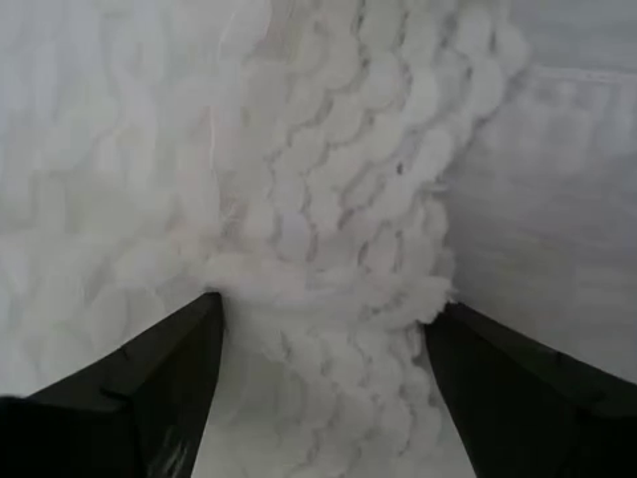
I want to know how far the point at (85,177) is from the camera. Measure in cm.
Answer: 12.5 centimetres
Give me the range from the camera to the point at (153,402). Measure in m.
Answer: 0.063 metres
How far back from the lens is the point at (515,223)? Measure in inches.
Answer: 4.0 inches
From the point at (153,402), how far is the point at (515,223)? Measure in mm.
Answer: 85 millimetres
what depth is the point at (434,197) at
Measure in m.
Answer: 0.111 metres
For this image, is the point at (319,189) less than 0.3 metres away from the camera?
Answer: Yes
